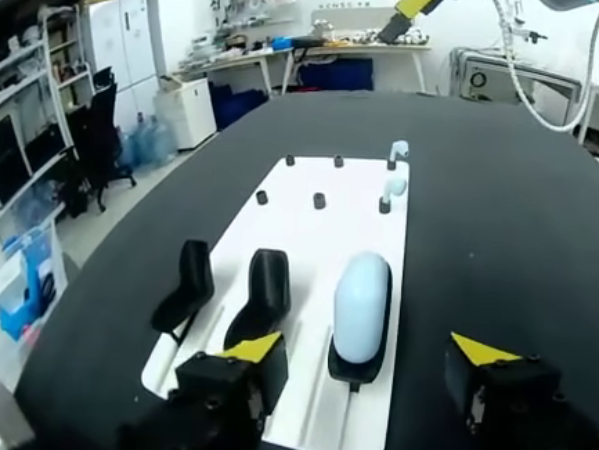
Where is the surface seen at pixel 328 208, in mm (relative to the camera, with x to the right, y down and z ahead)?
(27, -15, 269)

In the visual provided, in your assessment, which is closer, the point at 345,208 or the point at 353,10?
the point at 345,208

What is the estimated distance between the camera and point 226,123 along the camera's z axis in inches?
115.07

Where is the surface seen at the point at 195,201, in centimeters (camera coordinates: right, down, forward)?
(-12.8, -2.8, 34.1)

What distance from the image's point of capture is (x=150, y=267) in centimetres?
26.1

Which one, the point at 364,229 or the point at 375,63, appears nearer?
the point at 364,229

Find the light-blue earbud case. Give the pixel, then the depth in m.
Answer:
(363,308), 0.125 m

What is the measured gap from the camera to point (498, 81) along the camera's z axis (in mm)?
2030

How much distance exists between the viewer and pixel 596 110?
1.70m

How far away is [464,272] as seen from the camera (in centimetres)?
19.3

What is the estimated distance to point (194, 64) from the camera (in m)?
2.78

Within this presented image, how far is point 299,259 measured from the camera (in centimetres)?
22.4

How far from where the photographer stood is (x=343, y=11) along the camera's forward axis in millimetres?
2394

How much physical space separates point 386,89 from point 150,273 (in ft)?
9.95

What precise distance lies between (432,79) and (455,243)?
2.91 meters

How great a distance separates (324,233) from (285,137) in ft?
0.84

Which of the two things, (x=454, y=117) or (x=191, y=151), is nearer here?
(x=454, y=117)

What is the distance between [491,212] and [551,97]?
2.92m
